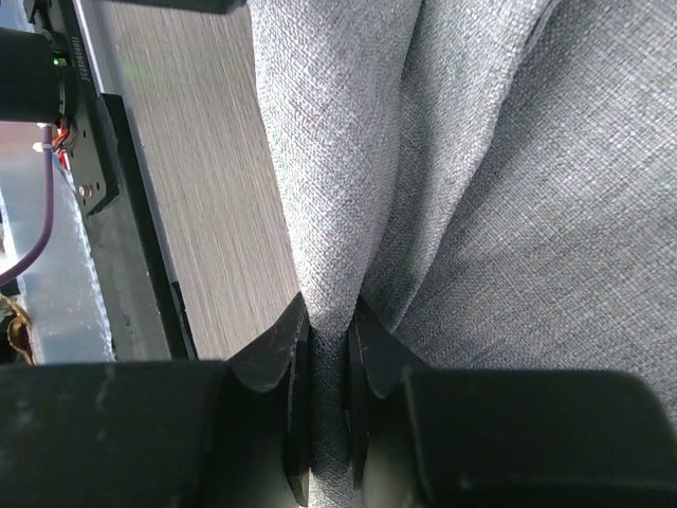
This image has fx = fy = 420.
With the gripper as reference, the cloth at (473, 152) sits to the right.
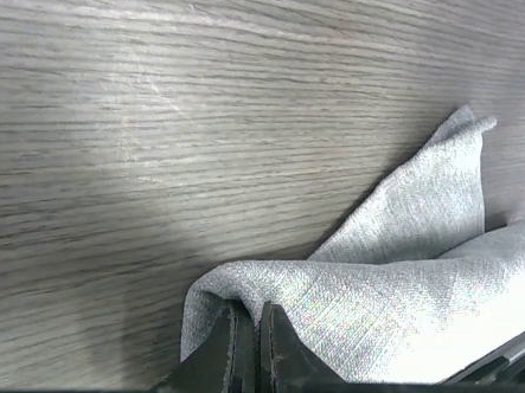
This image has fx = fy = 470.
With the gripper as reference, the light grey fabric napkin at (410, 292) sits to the right.
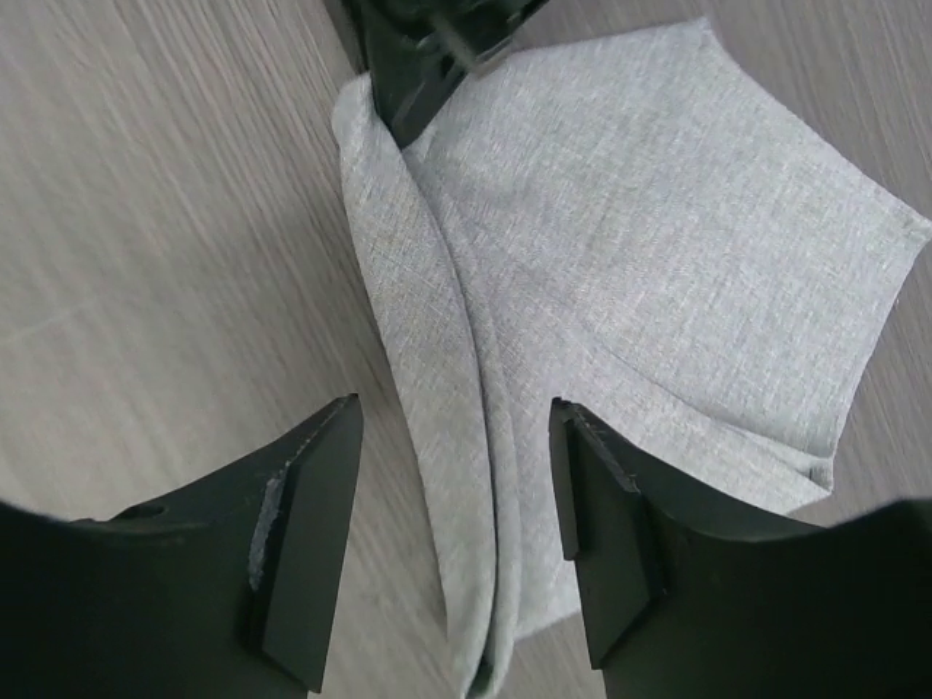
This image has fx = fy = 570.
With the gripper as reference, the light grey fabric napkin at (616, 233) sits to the right.
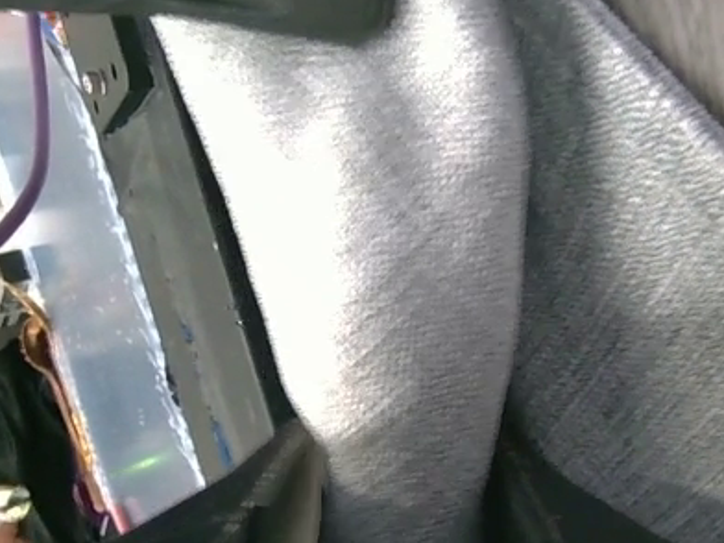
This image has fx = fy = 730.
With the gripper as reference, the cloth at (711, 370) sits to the right.
